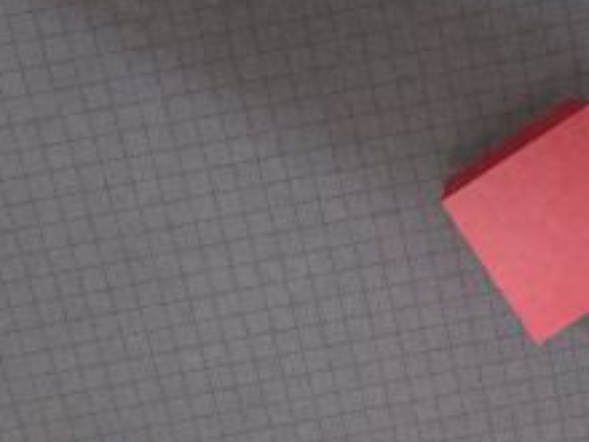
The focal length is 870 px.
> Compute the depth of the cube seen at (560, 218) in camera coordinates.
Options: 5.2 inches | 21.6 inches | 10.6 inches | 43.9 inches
10.6 inches
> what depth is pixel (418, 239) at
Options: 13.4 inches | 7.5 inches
13.4 inches
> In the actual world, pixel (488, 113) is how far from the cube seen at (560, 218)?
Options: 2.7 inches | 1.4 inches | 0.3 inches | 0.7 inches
2.7 inches
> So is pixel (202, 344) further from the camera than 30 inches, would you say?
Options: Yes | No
No
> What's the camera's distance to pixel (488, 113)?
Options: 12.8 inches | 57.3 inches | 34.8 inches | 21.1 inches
12.8 inches
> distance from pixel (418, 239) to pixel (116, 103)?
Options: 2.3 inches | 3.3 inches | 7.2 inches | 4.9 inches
4.9 inches
